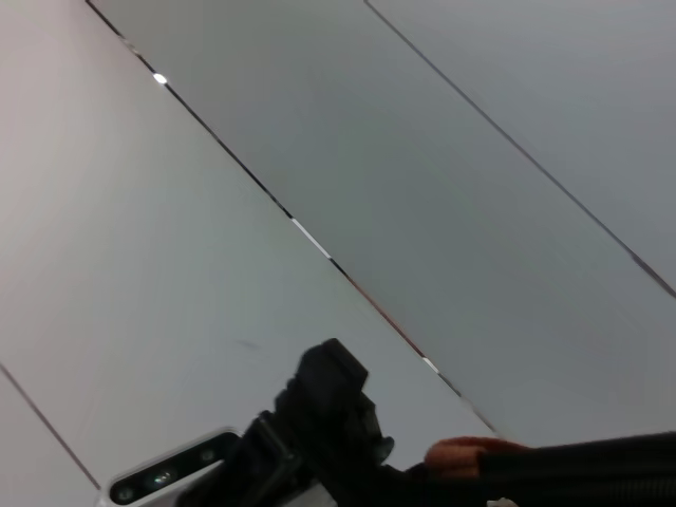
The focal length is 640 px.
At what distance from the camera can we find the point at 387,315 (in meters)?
0.848

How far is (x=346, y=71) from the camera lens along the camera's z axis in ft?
2.087

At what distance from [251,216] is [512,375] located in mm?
403

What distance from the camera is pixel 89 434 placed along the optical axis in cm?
74.6

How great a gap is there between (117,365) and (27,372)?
0.100 m

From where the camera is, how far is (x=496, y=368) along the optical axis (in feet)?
2.417

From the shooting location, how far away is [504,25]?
0.481 m

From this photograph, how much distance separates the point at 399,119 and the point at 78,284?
0.463 metres

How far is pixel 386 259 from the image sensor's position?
0.775m

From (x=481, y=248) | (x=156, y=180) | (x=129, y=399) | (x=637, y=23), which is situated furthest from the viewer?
(x=156, y=180)

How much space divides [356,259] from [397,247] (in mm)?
95

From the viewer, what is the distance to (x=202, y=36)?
2.599ft

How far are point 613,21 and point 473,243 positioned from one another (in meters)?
0.268

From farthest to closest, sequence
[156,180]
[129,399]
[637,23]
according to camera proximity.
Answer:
1. [156,180]
2. [129,399]
3. [637,23]

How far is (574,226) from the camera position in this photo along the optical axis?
1.775ft

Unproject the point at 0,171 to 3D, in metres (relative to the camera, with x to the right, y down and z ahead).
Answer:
(-0.453, -0.110, 0.850)

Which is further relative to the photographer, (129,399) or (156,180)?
(156,180)

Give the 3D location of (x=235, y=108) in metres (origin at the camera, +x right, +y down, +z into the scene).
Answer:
(-0.142, -0.190, 0.829)

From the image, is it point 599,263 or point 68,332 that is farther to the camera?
point 68,332

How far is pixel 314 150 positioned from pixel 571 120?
1.116 ft

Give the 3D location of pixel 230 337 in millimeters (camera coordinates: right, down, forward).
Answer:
(-146, 105, 816)

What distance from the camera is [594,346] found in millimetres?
606

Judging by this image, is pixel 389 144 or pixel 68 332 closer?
pixel 389 144
